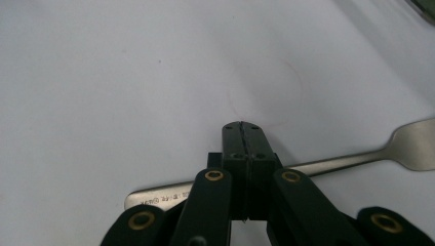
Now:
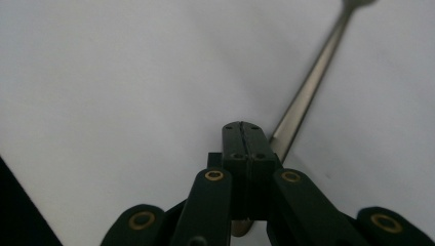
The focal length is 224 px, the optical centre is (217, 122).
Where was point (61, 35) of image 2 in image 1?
[84, 189]
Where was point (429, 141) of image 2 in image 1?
out of view
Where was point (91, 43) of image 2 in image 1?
[115, 203]
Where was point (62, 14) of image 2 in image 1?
[87, 165]
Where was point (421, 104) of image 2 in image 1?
out of view
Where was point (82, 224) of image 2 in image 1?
out of view
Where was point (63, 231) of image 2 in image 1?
out of view
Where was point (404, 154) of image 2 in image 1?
out of view
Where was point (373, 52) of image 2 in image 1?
out of view
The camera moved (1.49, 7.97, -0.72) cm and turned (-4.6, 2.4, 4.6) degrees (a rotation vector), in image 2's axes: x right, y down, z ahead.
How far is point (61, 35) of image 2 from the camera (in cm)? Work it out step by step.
Same point in image 1: (84, 189)
Lens distortion: small
Without the rotation = (84, 189) rotated by (4.6, -2.4, -4.6) degrees = (79, 182)
Parallax in y = 182 − 35 = 147 px
Pixels from centre = 182 − 122 = 60 px
Depth = (focal length × move down − pixels from centre × move ahead) / parallax = (224 × 7.97 − 60 × (-0.72)) / 147 = (1785.28 − (-43.2)) / 147 = 1828.48 / 147 = 12.4 cm
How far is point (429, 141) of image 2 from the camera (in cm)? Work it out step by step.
Same point in image 1: out of view, so can't triangulate
Depth by eye ≈ 10.8 cm
